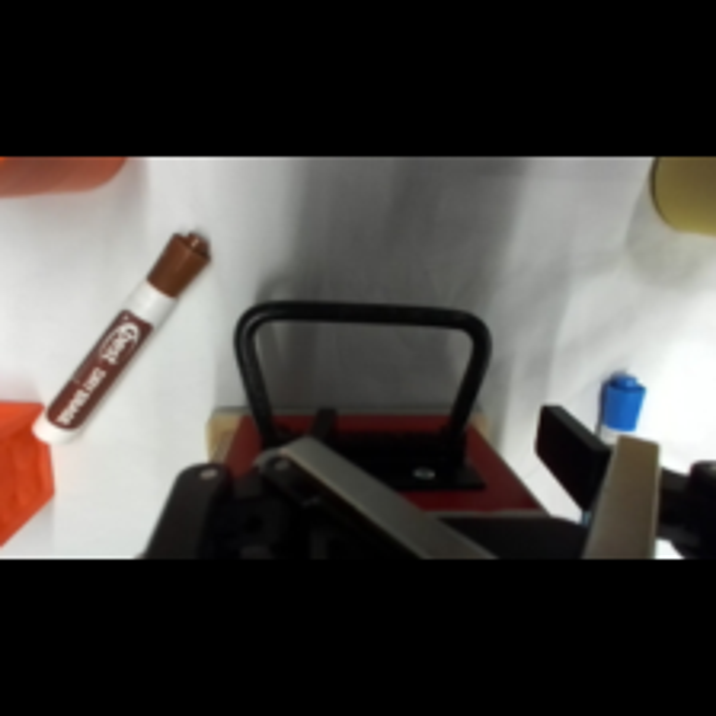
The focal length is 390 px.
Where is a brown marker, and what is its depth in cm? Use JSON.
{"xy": [183, 257], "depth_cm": 17.5}
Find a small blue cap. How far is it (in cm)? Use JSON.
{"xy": [624, 397], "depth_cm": 21.8}
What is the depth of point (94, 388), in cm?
18.7
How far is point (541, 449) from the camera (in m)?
0.15
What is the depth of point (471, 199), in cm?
19.2
